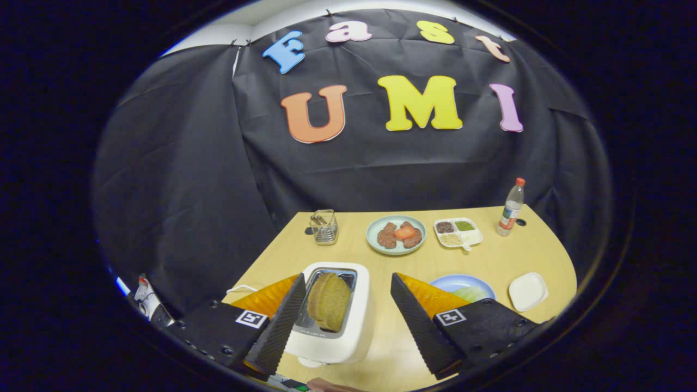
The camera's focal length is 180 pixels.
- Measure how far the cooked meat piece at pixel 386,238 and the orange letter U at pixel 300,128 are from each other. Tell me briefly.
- Straight line: 66.8 cm.
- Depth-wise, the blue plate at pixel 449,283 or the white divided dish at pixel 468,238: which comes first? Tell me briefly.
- The nearer one is the blue plate.
